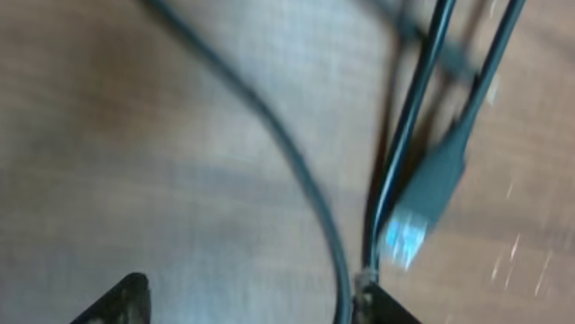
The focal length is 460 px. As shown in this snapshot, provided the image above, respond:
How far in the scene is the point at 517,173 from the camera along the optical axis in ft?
0.551

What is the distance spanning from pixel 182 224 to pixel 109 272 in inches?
1.08

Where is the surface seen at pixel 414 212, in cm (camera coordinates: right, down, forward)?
(4.3, 1.7, 16.1)

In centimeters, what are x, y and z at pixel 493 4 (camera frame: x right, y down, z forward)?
(6.8, -5.2, 15.2)

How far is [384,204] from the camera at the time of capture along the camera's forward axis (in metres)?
0.158

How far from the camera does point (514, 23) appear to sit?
0.510 ft

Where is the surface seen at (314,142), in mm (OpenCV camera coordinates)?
(8, -7, 149)

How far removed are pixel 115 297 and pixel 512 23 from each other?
14.7 cm

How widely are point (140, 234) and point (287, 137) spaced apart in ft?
0.181

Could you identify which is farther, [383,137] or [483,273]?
[483,273]

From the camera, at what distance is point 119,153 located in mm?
136

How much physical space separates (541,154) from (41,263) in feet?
0.564

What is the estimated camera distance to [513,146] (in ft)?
0.543

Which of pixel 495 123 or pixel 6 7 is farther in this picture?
pixel 495 123

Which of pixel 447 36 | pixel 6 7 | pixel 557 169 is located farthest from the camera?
pixel 557 169

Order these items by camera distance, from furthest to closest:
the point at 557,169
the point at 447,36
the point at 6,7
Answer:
the point at 557,169 → the point at 447,36 → the point at 6,7

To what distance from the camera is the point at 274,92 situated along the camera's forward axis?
0.142 m

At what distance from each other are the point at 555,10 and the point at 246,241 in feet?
0.425

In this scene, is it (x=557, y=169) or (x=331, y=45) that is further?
(x=557, y=169)

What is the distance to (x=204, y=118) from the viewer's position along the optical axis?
0.457 feet

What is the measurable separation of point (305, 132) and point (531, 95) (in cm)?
8.1

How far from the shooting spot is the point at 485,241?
0.562 feet

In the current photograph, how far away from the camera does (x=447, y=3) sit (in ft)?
0.484
